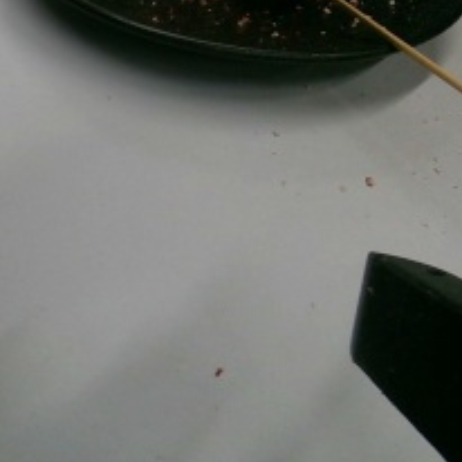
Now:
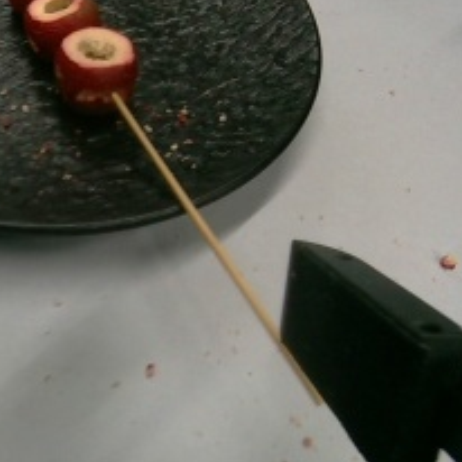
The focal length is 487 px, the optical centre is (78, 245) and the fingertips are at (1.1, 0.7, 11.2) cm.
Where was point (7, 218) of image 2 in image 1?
[205, 36]
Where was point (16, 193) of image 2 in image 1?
[211, 13]
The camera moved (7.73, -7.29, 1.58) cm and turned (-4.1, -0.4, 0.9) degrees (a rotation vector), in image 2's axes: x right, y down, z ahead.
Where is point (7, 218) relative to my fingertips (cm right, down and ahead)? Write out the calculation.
In image 1: (205, 36)
Lens distortion: small
Corrected for the turn = (205, 36) rotated by (4.1, 0.4, -0.9) degrees = (209, -9)
Disparity in y = -9 − 218 = -227 px
Pixels from centre = -9 − 245 = -254 px
Depth = (focal length × move down − pixels from centre × move ahead) ÷ disparity = (487 × (-7.29) − (-254) × 1.58) ÷ (-227) = (-3550.23 − (-401.32)) ÷ (-227) = -3148.91 ÷ (-227) = 13.9 cm
Right of the camera = (x − centre x) × depth ÷ focal length = (7 − 78) × 13.9 ÷ 487 = -2.0 cm
Down from the camera = (y − centre y) × depth ÷ focal length = (218 − 245) × 13.9 ÷ 487 = -0.8 cm
Offset = (right, down, depth) − fingertips = (-2.0, -0.8, 13.9) − (1.1, 0.7, 11.2) = (-3.1, -1.5, 2.7) cm
If I closed now, would that point be between the fingertips? no
